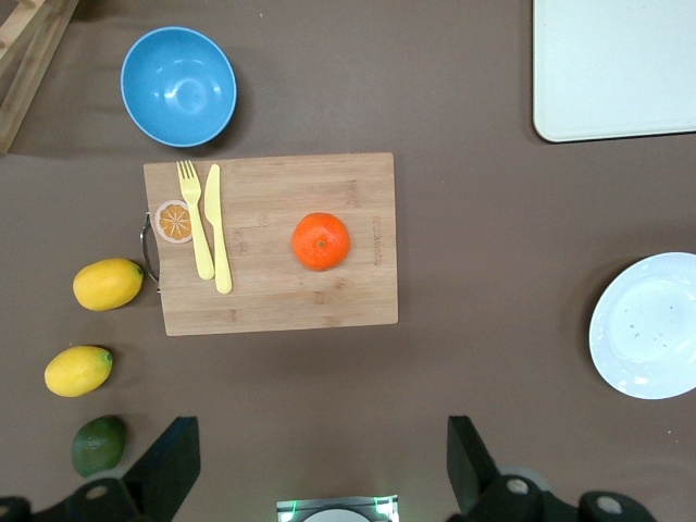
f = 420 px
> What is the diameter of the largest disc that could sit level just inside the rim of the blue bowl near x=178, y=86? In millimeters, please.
123
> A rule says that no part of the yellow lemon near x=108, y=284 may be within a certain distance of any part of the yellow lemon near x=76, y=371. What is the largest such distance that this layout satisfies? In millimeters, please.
62
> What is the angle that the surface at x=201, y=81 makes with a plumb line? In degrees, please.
78
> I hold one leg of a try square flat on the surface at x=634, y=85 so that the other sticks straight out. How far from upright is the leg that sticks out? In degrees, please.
1
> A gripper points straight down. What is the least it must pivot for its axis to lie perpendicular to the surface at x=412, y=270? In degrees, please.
0
